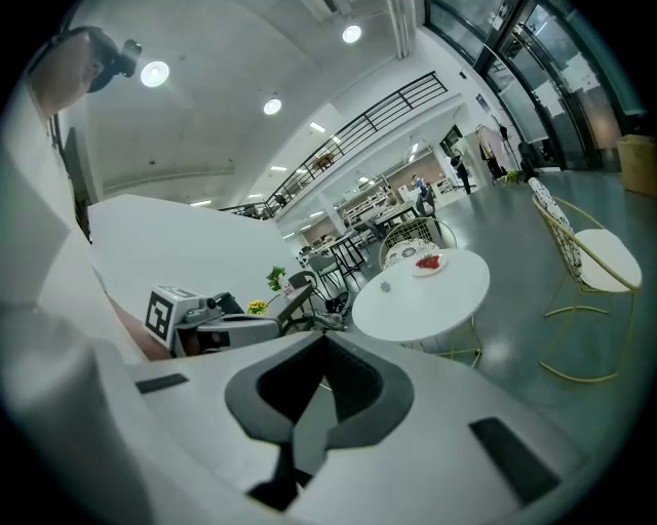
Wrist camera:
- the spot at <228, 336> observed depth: 0.160 meters
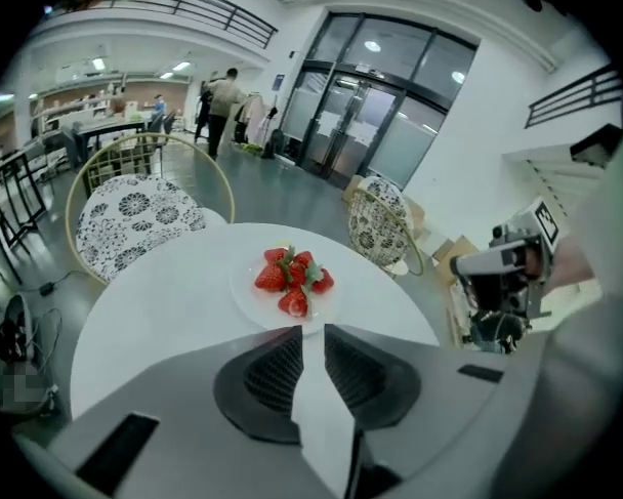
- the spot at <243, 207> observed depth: 1.724 meters
